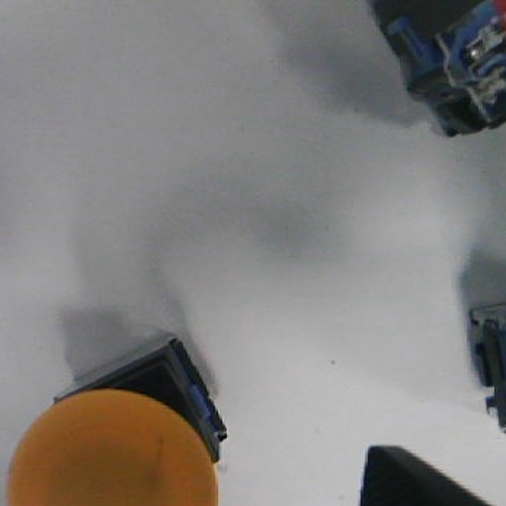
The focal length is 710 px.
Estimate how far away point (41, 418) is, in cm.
13.4
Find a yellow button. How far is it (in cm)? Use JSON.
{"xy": [112, 487], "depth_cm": 12.9}
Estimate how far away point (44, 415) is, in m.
0.133
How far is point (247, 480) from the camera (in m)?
0.209
